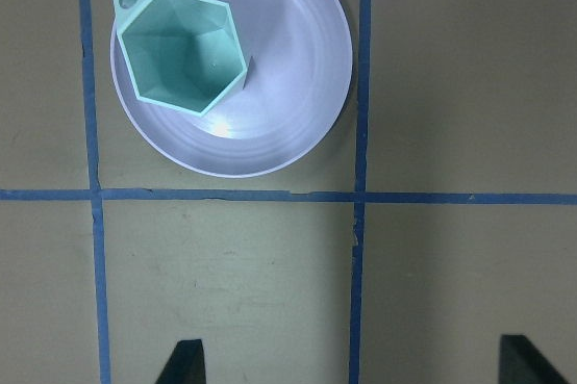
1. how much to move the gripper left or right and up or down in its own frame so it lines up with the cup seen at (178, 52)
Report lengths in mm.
Left 126 millimeters and up 132 millimeters.
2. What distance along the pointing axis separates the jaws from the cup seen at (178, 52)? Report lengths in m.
~0.262 meters.
